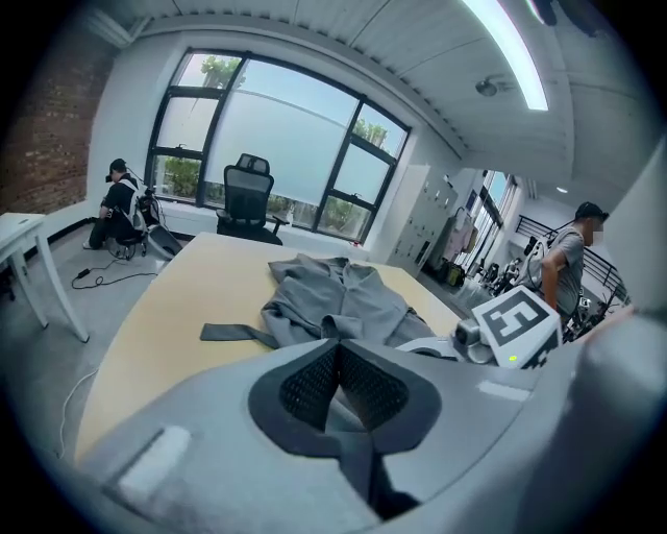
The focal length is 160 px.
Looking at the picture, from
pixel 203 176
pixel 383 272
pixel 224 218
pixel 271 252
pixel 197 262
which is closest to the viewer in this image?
pixel 197 262

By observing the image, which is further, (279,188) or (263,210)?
(279,188)

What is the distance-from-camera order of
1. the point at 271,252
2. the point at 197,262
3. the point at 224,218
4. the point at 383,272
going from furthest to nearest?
the point at 224,218 → the point at 383,272 → the point at 271,252 → the point at 197,262

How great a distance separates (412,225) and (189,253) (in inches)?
87.19

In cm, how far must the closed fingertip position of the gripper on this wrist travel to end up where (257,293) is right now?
27.5

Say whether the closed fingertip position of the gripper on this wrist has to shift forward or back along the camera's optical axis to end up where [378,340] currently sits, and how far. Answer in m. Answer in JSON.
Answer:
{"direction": "forward", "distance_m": 0.195}

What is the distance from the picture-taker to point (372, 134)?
1910mm

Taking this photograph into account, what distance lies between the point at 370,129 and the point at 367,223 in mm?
1472

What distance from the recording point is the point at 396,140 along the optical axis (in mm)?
2046

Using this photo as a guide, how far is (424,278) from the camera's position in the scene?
2.73 metres

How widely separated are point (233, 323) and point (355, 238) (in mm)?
2598

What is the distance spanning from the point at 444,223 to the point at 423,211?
0.60 m

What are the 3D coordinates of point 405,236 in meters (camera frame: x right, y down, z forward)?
(0.958, -0.360, 2.015)

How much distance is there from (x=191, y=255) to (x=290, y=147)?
203.1 cm

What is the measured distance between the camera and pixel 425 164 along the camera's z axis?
6.709 ft

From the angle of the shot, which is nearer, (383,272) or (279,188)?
(383,272)

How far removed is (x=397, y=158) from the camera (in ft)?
6.98

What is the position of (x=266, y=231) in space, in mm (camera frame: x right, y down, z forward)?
(-719, -330, 1543)

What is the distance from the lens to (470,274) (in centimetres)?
492.5

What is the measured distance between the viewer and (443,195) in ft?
6.22

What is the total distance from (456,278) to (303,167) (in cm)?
359.0

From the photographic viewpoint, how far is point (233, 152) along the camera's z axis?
1.53 m

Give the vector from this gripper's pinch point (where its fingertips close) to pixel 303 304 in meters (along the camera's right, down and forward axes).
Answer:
(-0.073, 0.032, 0.204)

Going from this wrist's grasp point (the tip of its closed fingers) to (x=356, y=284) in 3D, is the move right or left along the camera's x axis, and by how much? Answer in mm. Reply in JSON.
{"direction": "right", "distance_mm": 58}

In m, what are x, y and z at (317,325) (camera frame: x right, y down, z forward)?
(-0.033, 0.115, 0.272)

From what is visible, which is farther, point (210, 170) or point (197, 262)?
point (210, 170)

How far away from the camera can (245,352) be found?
200 millimetres
